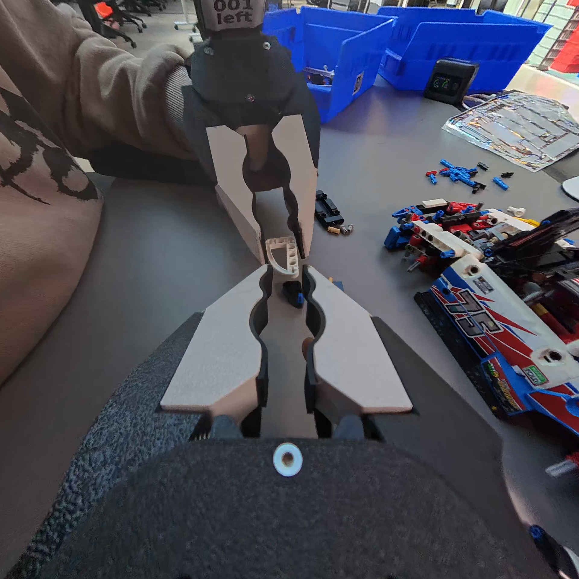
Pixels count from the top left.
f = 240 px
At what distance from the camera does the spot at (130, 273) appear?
8.4 in.

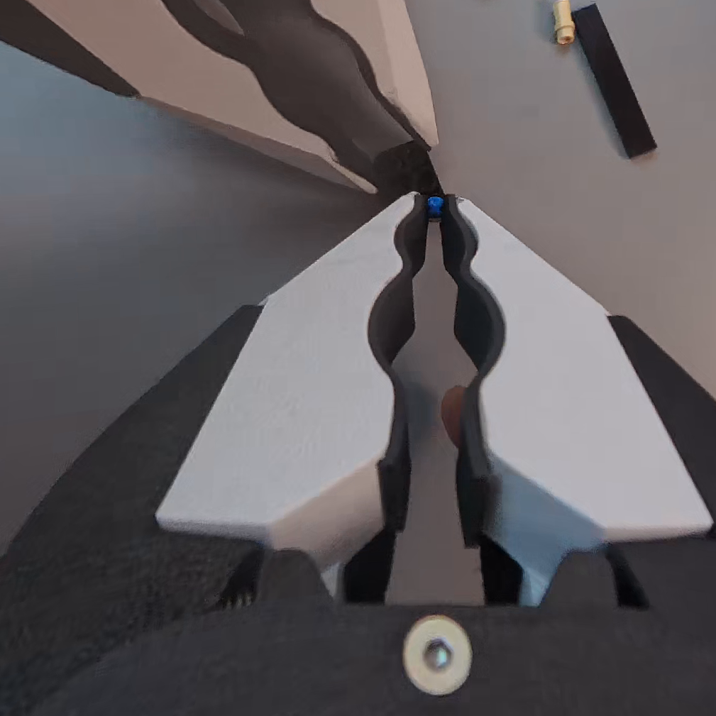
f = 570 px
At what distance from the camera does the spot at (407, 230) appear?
4.5 in.

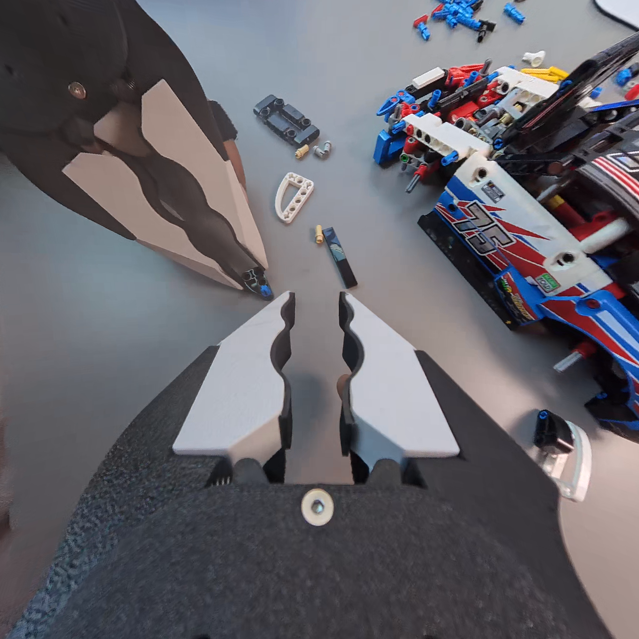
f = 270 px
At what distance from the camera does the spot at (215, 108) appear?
6.3 in.

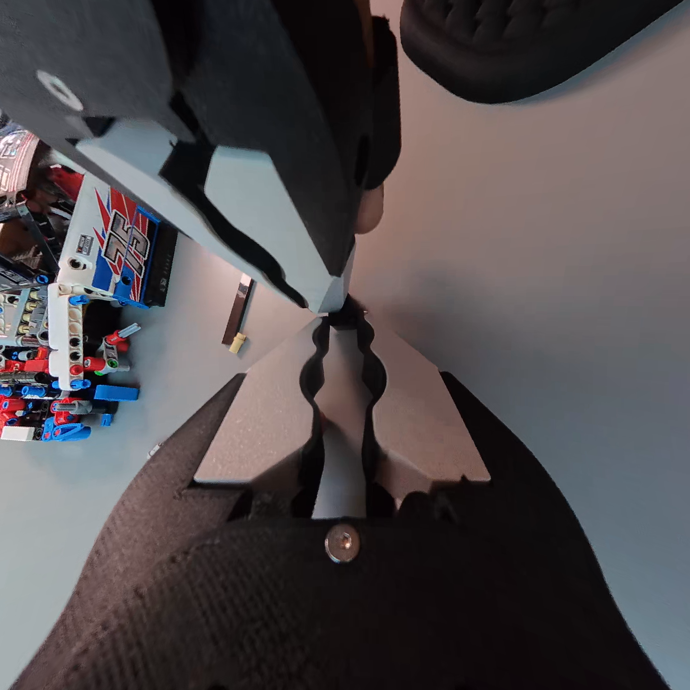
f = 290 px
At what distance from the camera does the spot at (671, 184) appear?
5.0 in.

